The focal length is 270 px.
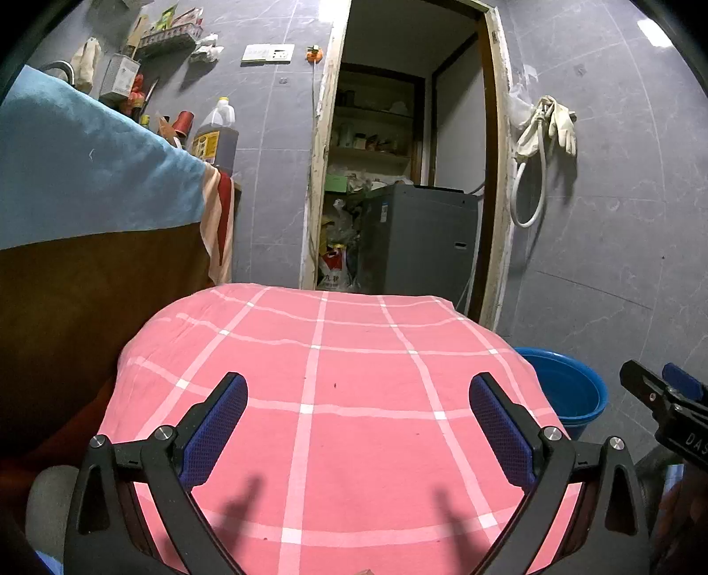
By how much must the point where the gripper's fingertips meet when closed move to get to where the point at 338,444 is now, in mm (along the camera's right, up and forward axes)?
(-11, -62, 30)

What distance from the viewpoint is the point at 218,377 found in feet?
0.671

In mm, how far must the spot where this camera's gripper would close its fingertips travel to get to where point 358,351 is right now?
156

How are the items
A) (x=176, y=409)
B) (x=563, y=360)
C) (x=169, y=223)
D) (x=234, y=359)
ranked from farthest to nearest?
(x=563, y=360) > (x=169, y=223) > (x=234, y=359) > (x=176, y=409)

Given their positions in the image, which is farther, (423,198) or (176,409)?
(423,198)

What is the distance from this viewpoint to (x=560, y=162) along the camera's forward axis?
68.7 cm

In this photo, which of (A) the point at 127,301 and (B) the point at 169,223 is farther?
(B) the point at 169,223

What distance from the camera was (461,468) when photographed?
0.143 m

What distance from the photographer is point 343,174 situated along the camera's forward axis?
6.415ft

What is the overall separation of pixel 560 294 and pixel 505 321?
0.289 m

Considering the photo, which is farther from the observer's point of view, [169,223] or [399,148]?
[399,148]

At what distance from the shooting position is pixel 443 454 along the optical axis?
0.156m

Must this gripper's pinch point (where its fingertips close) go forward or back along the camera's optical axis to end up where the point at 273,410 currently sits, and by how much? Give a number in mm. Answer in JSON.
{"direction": "forward", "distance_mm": 51}

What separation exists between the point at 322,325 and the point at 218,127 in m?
0.589

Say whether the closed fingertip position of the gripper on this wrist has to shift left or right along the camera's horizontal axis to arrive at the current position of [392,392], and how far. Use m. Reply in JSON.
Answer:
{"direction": "right", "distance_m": 0.031}

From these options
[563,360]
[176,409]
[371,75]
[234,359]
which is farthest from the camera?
[371,75]

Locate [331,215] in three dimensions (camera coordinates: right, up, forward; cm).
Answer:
(-16.9, 55.8, 178.0)

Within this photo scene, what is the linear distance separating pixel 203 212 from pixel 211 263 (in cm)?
12.9

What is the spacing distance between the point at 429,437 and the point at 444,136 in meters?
2.032

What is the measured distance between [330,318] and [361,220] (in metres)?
1.340

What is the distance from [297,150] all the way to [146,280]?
2.045ft

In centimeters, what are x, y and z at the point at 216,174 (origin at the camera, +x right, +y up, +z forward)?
(-29.2, 25.8, 47.2)

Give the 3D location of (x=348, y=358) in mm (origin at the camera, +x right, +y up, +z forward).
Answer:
(-8, -60, 266)

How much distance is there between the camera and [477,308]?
1060 mm

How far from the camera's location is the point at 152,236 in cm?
27.9

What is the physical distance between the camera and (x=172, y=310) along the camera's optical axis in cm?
28.9

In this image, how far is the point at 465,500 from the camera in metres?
0.118
